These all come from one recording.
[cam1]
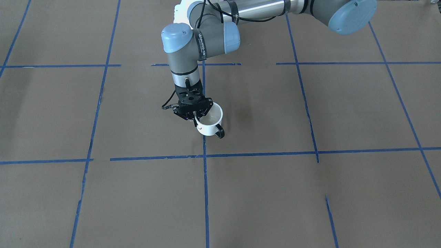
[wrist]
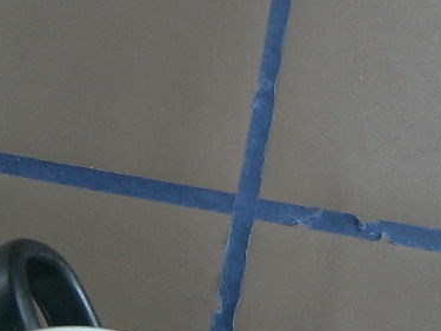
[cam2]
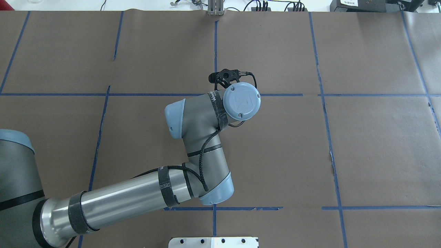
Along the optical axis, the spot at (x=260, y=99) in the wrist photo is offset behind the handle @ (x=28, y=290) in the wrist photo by 119 millimetres.
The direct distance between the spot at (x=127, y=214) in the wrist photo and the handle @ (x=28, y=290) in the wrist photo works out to 104 millimetres.
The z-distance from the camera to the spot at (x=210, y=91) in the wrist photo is 261 millimetres.
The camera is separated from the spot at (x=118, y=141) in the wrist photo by 255 millimetres.
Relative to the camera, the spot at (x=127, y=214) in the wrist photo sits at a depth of 242 millimetres.
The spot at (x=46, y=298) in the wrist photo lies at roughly 187 millimetres from the camera.
